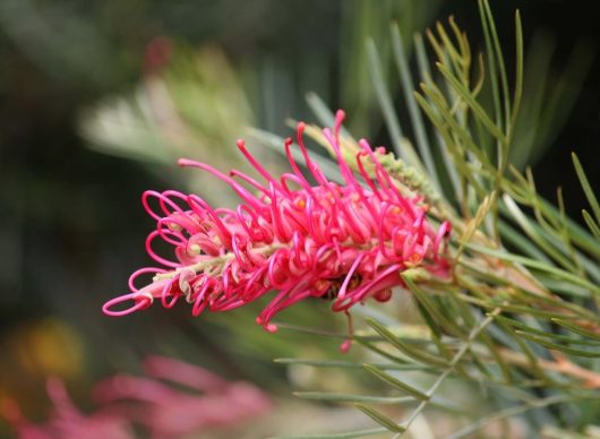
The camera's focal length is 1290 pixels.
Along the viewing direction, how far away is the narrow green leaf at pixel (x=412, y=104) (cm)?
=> 37.5 cm
